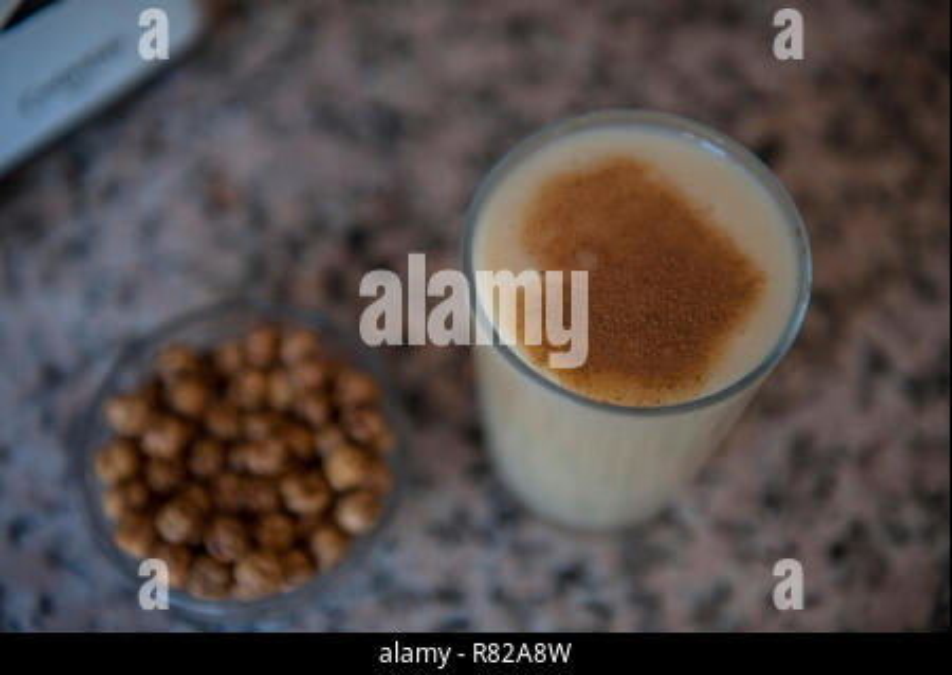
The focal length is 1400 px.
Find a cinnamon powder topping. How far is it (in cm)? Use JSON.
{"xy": [639, 280], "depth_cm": 30.9}
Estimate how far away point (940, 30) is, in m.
0.44
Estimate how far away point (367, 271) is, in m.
0.41
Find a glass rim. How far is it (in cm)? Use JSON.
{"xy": [699, 138], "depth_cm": 32.8}
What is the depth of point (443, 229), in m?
0.41
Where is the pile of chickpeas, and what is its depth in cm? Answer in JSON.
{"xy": [246, 464], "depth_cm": 36.7}
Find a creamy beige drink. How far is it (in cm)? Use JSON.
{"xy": [646, 307], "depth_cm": 30.6}
